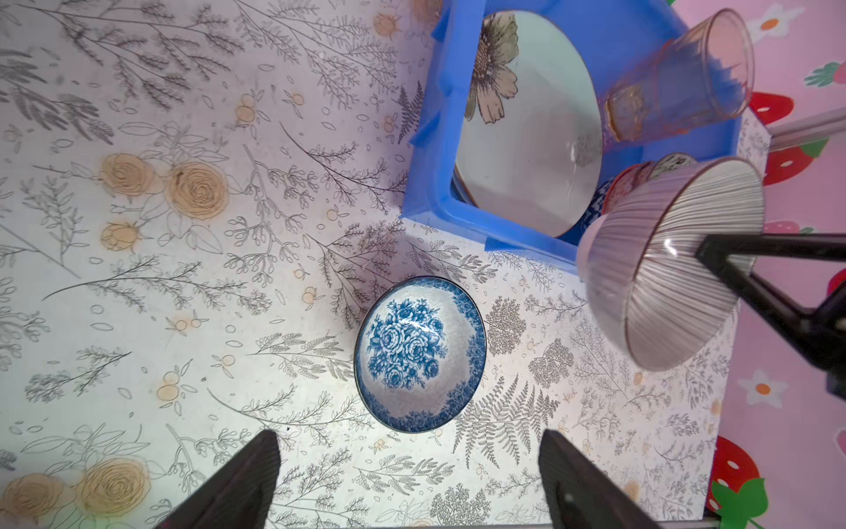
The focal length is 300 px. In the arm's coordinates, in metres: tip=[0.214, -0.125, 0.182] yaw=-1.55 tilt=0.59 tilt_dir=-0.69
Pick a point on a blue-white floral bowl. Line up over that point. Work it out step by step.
Blue-white floral bowl: pixel (421, 346)
Going straight down, the gripper lands at: (324, 335)
Offset right in the image ~ 0.088 m
Offset up in the image ~ -0.015 m
Image right, in the arm's axes = (cos(yaw), sin(yaw)) = (cos(-1.55), sin(-1.55)) = (0.021, -1.000)
Image up, in the arm's axes = (-sin(yaw), cos(yaw)) = (1.000, 0.021)
Move = offset right * image right + offset up * image up = 0.088 * (0.021, -1.000) + (-0.015) * (1.000, 0.021) = (-0.013, -0.088) m
Target = tip + move = (0.214, -0.125) + (-0.013, -0.088) = (0.201, -0.213) m
Distance to move = sqrt((-0.013)**2 + (-0.088)**2) = 0.089 m
Lined up before moving (within 0.02 m)? 0.089 >= 0.02, so no
